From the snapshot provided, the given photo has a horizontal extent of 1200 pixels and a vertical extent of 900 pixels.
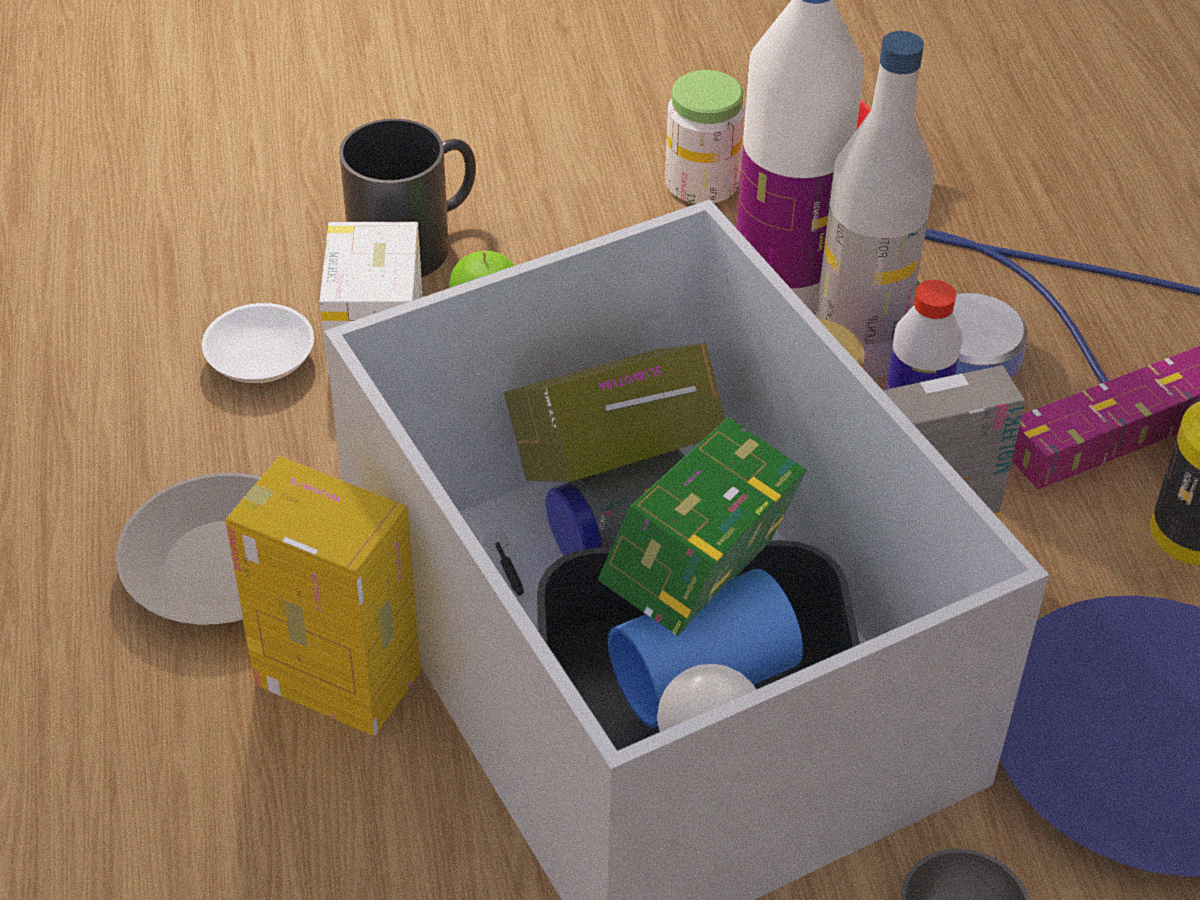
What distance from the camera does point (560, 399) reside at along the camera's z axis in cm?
139.7

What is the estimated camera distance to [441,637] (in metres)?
1.36

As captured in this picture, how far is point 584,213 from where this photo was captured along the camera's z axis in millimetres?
1790

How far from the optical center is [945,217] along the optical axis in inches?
70.60

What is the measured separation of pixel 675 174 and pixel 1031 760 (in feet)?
2.14

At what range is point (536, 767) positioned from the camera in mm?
1254

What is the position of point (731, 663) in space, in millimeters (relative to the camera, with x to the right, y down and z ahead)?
(86, 140, 1329)

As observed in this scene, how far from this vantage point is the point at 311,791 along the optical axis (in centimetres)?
136.5

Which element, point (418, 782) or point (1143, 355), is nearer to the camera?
point (418, 782)

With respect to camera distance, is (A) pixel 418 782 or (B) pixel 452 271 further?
(B) pixel 452 271

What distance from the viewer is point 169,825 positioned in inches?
52.93

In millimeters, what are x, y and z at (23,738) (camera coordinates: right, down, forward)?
(-396, 198, 1392)

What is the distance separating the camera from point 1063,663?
143.6 centimetres

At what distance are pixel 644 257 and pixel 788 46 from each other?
0.21 metres

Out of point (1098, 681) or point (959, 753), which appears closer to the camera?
point (959, 753)

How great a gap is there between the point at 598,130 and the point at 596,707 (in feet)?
2.18

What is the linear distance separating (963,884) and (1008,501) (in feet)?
1.15

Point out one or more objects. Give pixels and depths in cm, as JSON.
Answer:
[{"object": "plug", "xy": [510, 571], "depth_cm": 148.7}]
